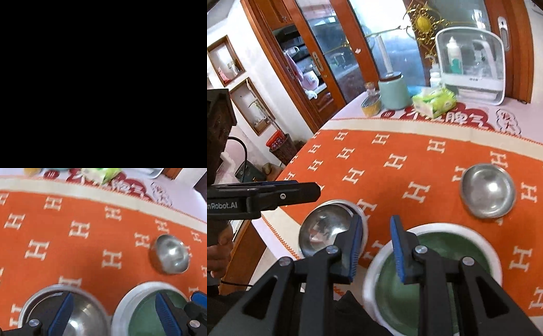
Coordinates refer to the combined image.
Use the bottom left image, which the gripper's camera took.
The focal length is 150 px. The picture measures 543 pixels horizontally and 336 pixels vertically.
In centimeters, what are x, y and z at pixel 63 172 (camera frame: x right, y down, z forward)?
(-14.7, -28.7, 46.5)

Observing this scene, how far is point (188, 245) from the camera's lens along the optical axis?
0.453 metres

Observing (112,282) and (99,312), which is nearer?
(99,312)

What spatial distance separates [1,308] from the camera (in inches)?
8.75

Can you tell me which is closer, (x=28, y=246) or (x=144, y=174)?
(x=28, y=246)

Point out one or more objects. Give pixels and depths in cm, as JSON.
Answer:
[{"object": "counter", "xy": [22, 242], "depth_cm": 30.2}]

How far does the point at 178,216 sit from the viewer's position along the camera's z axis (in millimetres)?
521

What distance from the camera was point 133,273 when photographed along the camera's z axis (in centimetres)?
34.0

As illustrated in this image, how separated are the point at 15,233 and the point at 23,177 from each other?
0.236 m

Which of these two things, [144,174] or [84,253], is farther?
[144,174]

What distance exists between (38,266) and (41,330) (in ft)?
0.784

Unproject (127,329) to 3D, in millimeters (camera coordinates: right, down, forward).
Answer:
(43, 141, 240)

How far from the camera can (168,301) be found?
0.096 m

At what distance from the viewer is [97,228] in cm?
37.6

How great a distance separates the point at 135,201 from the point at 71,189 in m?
0.219

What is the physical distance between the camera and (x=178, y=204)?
22.50 inches

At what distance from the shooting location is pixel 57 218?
35.8 cm

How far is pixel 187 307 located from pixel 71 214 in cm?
34.0
